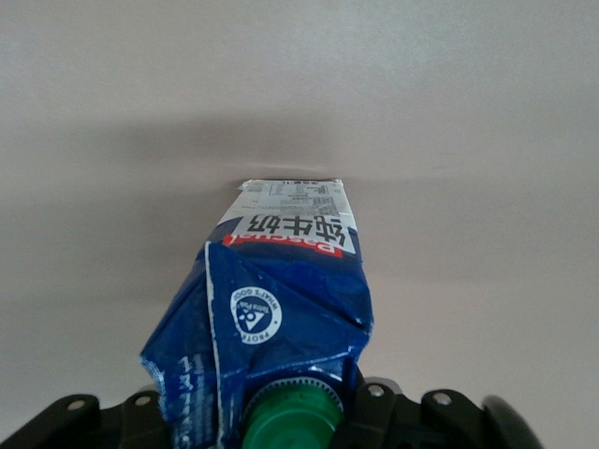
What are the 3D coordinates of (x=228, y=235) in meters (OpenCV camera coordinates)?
(-0.031, 0.004, 0.156)

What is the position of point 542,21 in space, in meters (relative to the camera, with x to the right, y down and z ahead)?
(0.167, -0.141, 0.249)

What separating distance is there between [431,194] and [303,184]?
106 mm

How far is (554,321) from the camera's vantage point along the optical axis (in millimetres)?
338

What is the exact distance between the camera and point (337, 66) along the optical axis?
25.4 centimetres

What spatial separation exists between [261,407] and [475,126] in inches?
10.14

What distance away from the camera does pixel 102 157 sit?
27.0 cm

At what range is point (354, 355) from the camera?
112mm

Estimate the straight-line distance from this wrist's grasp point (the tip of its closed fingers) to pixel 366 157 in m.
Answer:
0.171

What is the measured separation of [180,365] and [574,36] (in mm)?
322

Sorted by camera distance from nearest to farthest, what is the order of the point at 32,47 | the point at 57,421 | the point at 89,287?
the point at 57,421 < the point at 32,47 < the point at 89,287

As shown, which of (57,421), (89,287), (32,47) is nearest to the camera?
(57,421)

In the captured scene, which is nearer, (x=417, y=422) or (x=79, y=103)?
(x=417, y=422)

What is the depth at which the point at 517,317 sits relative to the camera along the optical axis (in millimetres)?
335

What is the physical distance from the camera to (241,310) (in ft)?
0.362

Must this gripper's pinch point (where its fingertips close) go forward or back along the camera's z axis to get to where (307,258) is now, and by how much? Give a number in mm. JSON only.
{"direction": "back", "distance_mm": 29}

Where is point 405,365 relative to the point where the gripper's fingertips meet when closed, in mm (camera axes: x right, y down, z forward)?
(112, 75, 186)

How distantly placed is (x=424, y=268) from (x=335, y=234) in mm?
174

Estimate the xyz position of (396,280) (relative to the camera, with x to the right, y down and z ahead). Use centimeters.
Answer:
(8.3, 4.7, 31.6)

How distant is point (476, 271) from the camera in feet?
1.037

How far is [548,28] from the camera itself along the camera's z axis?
0.821 ft

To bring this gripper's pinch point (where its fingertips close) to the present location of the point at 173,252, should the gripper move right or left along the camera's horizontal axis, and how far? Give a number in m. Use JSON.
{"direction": "left", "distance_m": 0.095}

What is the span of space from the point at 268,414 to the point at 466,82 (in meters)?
0.260

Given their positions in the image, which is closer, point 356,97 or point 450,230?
point 356,97

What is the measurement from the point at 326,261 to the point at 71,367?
0.325 meters

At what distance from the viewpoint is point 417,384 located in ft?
1.179

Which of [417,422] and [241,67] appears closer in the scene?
[417,422]
